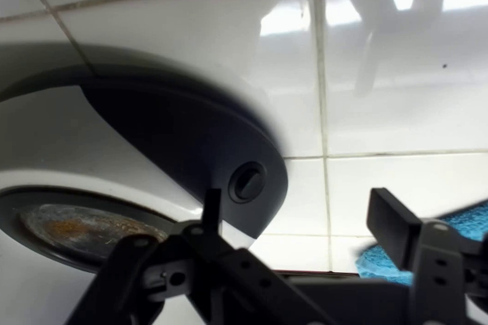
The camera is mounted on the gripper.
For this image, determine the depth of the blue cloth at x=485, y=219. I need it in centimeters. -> From where the picture was taken, the blue cloth at x=485, y=219 is about 21.6 cm away.
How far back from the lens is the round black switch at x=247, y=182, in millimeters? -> From where the picture was taken, the round black switch at x=247, y=182 is about 178 mm away.
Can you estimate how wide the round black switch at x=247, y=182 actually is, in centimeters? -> Measured across, the round black switch at x=247, y=182 comes to 2.5 cm.
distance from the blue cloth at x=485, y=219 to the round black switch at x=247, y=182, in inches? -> In the real scene, the blue cloth at x=485, y=219 and the round black switch at x=247, y=182 are separated by 6.3 in, point to point.
